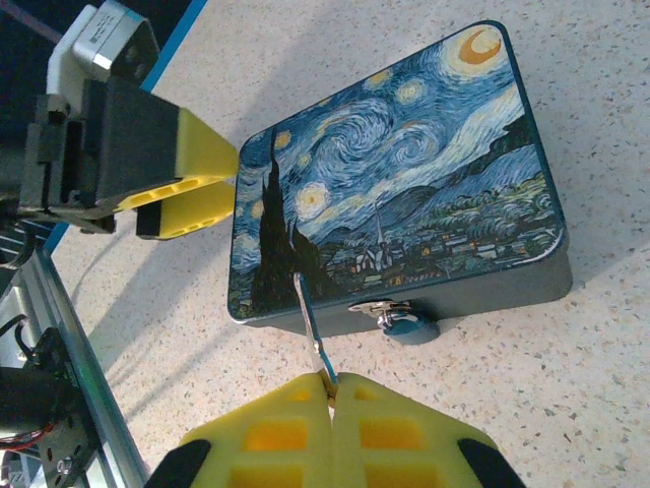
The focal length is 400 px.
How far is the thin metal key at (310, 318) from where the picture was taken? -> 11.0 centimeters
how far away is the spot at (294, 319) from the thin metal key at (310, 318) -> 10.4 centimeters
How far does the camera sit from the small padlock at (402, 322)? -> 21.3 centimeters
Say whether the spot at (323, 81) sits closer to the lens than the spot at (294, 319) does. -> no
